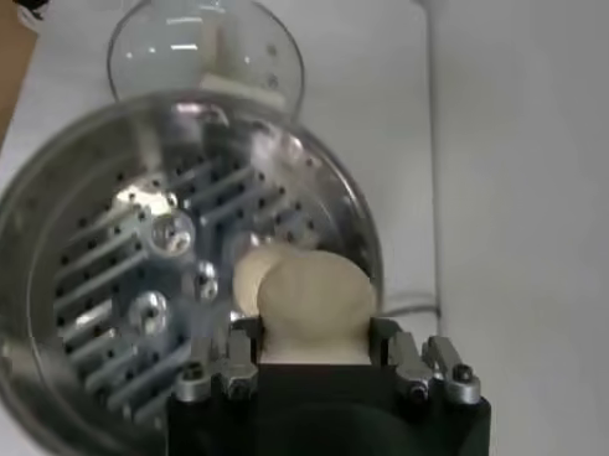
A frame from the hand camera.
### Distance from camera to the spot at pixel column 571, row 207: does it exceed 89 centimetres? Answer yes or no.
no

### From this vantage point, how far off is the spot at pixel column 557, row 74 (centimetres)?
Approximately 42.6 centimetres.

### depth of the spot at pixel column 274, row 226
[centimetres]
40.2 centimetres.

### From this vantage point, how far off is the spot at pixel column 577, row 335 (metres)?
I'd estimate 0.354 metres.

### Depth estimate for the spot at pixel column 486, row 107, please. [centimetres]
Looks like 54.2 centimetres.

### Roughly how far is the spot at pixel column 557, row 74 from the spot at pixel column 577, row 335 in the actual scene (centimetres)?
I get 26.0 centimetres.

